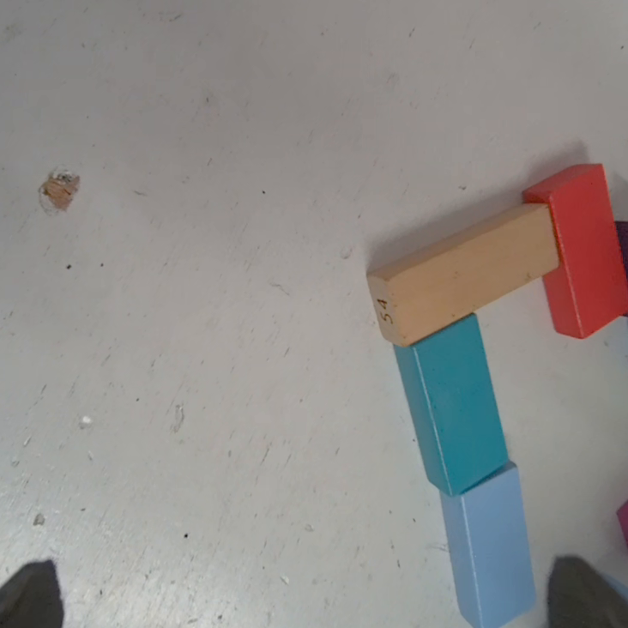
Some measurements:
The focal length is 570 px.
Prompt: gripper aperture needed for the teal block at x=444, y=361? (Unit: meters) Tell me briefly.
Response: The width across the teal block at x=444, y=361 works out to 0.033 m.

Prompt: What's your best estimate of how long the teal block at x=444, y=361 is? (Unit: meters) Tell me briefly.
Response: The estimated length of the teal block at x=444, y=361 is 0.060 m.

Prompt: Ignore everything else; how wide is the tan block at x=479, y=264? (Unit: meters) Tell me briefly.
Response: The tan block at x=479, y=264 measures 0.028 m across.

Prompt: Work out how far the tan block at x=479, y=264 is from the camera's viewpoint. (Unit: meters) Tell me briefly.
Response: Measured from the camera, the tan block at x=479, y=264 is 0.215 m away.

